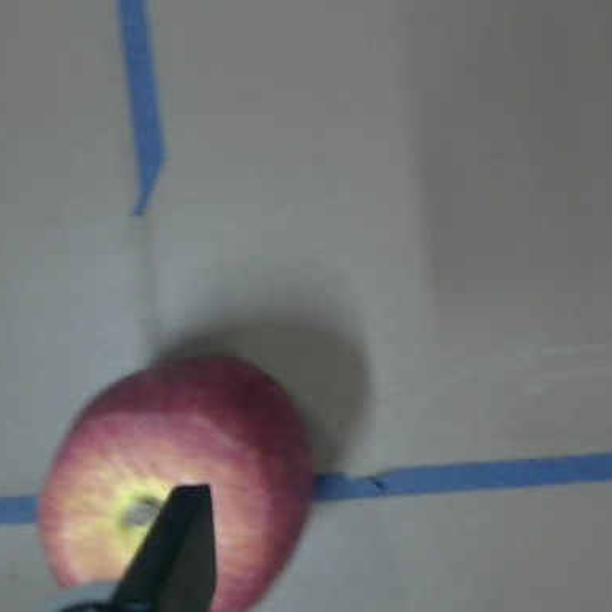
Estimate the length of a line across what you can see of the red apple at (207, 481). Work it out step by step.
Actual size ≈ 7.2 cm
Endpoints: (58, 456), (311, 499)
Apparent size = √((311 − 58)² + (499 − 456)²) = 257 px
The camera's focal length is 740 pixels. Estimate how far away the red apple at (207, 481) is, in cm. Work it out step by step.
Depth = focal length × actual size ÷ apparent size = 740 × 7.2 ÷ 257 = 20.7 cm
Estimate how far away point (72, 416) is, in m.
0.26
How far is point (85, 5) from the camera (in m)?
0.25
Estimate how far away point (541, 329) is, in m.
0.25
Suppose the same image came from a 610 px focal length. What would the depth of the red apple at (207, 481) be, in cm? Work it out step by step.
Depth = focal length × actual size ÷ apparent size = 610 × 7.2 ÷ 257 = 17.1 cm
